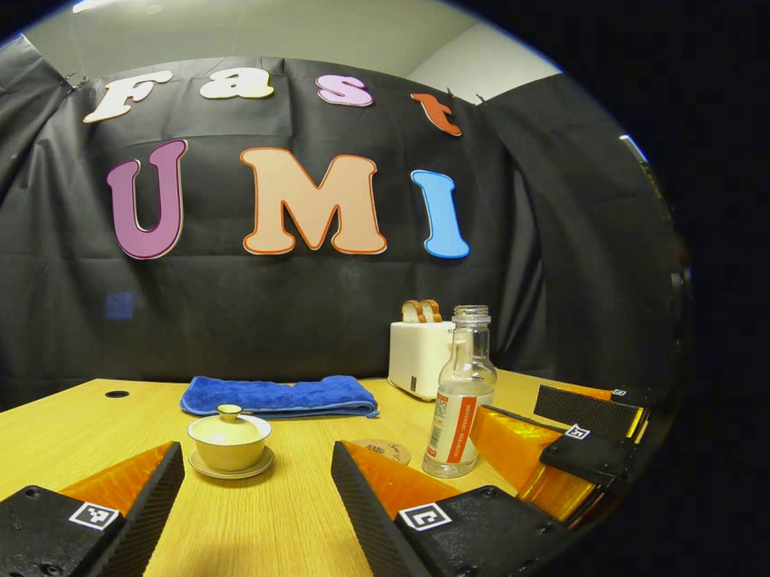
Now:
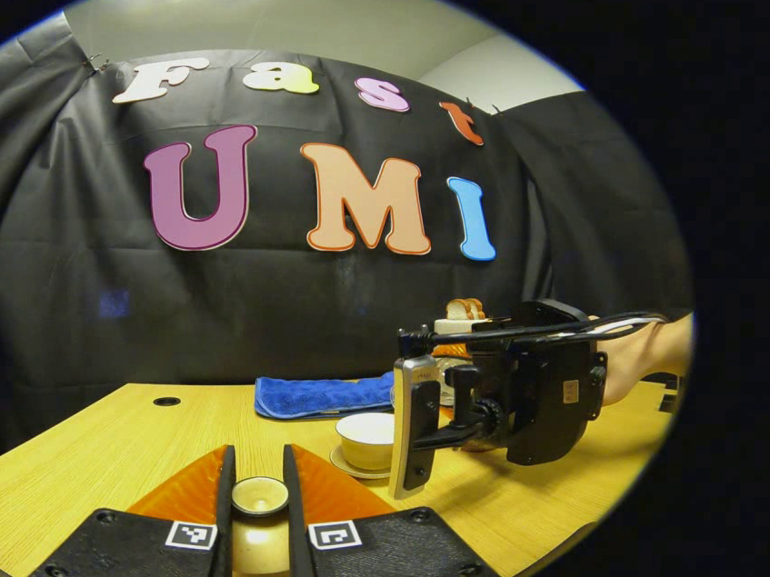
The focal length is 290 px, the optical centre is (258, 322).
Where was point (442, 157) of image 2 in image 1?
[407, 151]
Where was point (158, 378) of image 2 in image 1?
[122, 374]
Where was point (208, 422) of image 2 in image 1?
[134, 413]
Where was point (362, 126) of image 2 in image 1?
[316, 125]
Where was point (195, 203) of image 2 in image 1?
[146, 214]
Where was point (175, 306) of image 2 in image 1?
[132, 310]
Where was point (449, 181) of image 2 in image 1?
[413, 175]
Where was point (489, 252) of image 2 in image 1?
[460, 248]
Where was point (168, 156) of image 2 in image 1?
[124, 173]
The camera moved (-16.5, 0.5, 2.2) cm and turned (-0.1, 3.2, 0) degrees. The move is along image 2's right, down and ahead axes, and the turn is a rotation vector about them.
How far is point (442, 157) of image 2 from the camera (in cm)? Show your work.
Match in image 1: (407, 151)
Lens distortion: too large to triangulate
Depth by eye ≈ 60.6 cm
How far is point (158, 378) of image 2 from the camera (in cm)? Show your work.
Match in image 1: (122, 374)
Lens distortion: too large to triangulate
Depth by eye ≈ 65.7 cm
